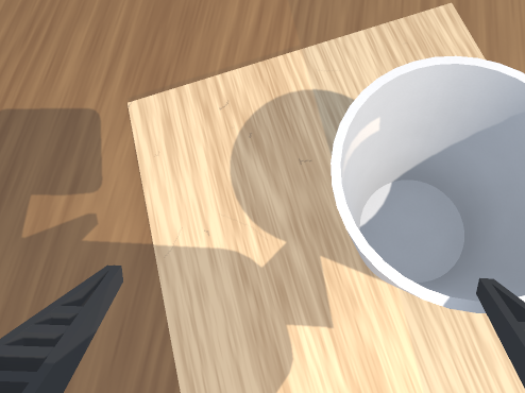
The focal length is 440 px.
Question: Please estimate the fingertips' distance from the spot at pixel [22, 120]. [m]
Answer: 0.220 m

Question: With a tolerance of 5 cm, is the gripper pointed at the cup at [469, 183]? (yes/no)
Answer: no

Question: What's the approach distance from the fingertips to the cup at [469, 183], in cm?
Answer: 8.1 cm

